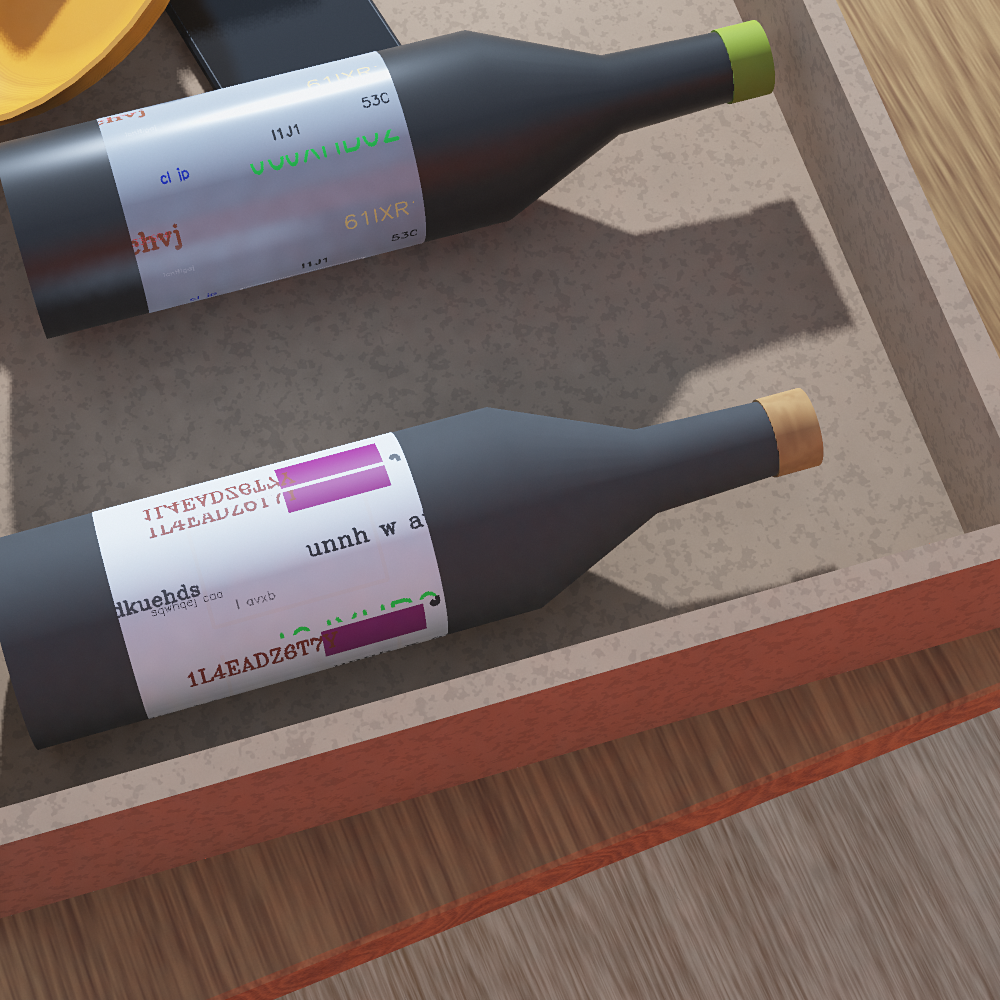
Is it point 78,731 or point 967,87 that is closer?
point 78,731

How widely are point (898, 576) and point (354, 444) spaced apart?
0.647 feet

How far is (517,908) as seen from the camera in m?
1.750

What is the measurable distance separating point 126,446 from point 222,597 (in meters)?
0.127

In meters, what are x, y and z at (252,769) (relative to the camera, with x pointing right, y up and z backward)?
(-0.082, -0.089, -0.767)

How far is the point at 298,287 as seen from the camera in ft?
3.048

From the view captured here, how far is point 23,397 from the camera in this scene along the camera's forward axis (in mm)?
906

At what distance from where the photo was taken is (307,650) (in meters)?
0.810

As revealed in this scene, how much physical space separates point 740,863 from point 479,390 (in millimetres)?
934

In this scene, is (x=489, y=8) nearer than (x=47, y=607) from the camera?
No

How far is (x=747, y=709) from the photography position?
0.859m

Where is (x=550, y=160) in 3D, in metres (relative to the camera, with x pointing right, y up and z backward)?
(0.019, 0.131, -0.894)

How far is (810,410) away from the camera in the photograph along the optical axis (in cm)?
84.9

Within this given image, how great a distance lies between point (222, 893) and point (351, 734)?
0.095m

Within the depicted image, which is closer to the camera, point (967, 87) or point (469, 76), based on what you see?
point (469, 76)

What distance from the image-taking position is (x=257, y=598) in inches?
31.33

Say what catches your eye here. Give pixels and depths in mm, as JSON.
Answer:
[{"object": "bottle", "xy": [335, 162], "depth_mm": 866}]

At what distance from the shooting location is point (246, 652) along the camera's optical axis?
0.802 metres
